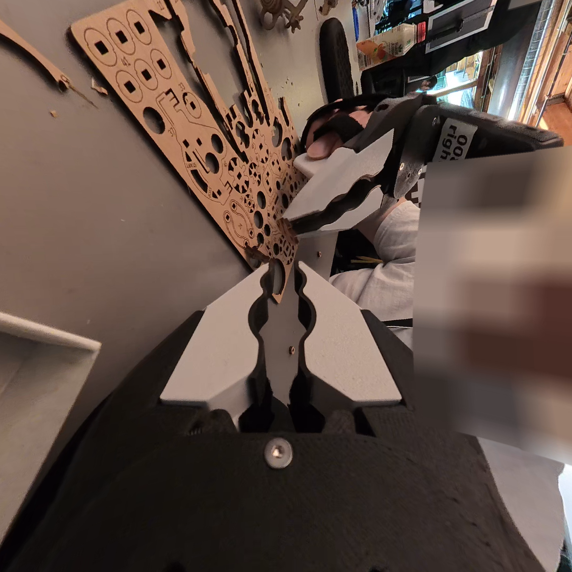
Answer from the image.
Which is at a greater distance from the camera, the spot at (149, 58) or the spot at (536, 504)?
The spot at (536, 504)
Which is at a greater distance from the camera, the spot at (192, 276) or the spot at (278, 63)?
The spot at (278, 63)
Which is at a greater distance from the camera, the spot at (375, 346) or the spot at (193, 274)?
The spot at (193, 274)
Taking 200 millimeters as the threshold, is the spot at (245, 189) beyond it from the camera?
No
How far is the spot at (193, 274) away from the spot at (375, 346)?
98 millimeters
How far are the spot at (536, 504) and the spot at (192, 276) from each other?
380 millimeters
